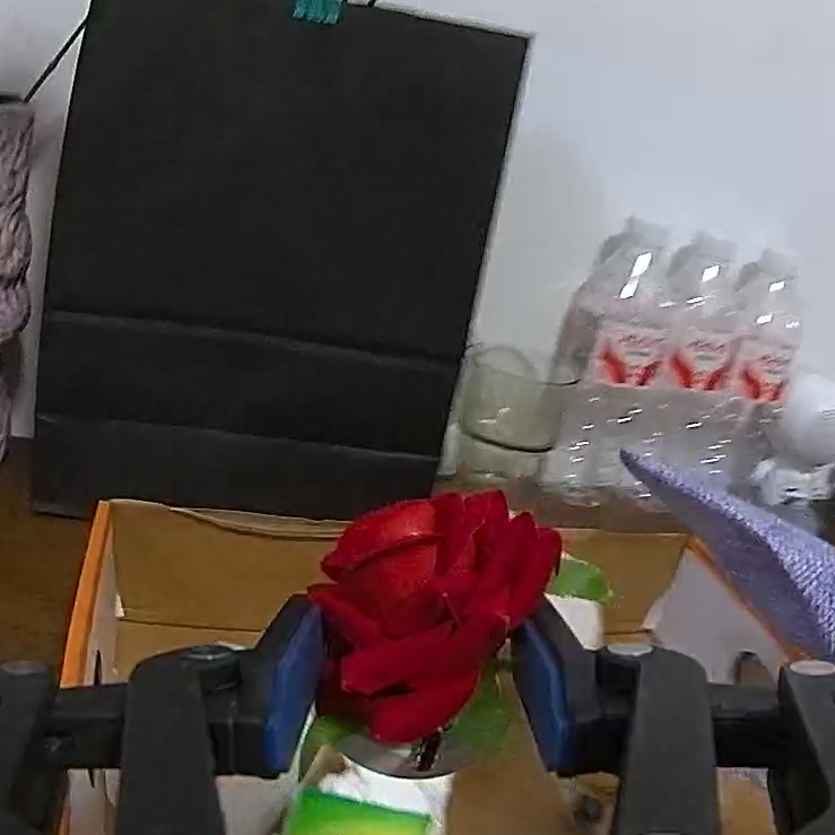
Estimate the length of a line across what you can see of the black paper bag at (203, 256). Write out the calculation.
Physical span ≈ 25.3 cm
Endpoints: (50, 231), (476, 302)
Span in pixels = √((476 - 50)² + (302 - 231)²) = 432 px
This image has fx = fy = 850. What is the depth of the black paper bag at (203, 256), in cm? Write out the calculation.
Depth = focal length · physical span / span in pixels = 850 · 25.3 / 432 = 49.8 cm
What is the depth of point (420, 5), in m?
0.539
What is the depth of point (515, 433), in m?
0.612
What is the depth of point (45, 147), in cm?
50.5
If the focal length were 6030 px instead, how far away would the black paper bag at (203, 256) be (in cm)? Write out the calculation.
Depth = focal length · physical span / span in pixels = 6030 · 25.3 / 432 = 353.1 cm
